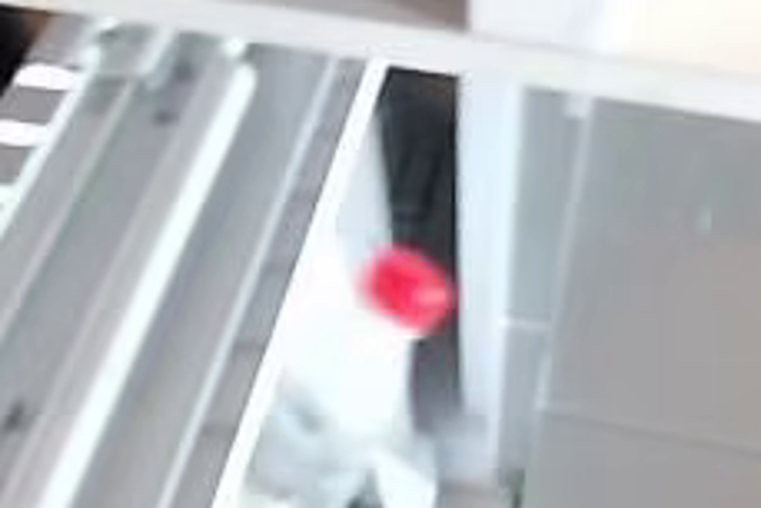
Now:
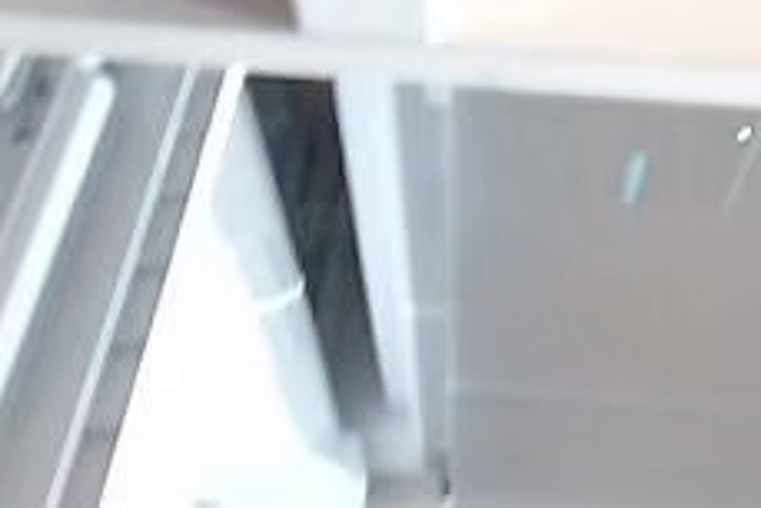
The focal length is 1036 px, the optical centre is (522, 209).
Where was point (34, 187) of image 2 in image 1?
[174, 173]
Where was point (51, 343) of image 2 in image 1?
[177, 333]
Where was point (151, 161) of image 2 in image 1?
[288, 157]
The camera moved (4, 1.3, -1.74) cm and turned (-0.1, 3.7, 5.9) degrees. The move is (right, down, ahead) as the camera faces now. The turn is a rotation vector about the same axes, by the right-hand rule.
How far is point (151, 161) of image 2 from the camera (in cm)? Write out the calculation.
In image 1: (288, 157)
Lens distortion: small
Without the rotation = (288, 157) rotated by (0.1, -3.7, -5.9) degrees = (212, 183)
Parallax in x = 212 - 151 = 61 px
Pixels from centre = 212 - 522 = -310 px
Depth = (focal length · move right - pixels from centre · move ahead) / parallax = (1036 · 4 - (-310) · (-1.74)) / 61 = (4144 - 539.4) / 61 = 3604.6 / 61 = 59.1 cm
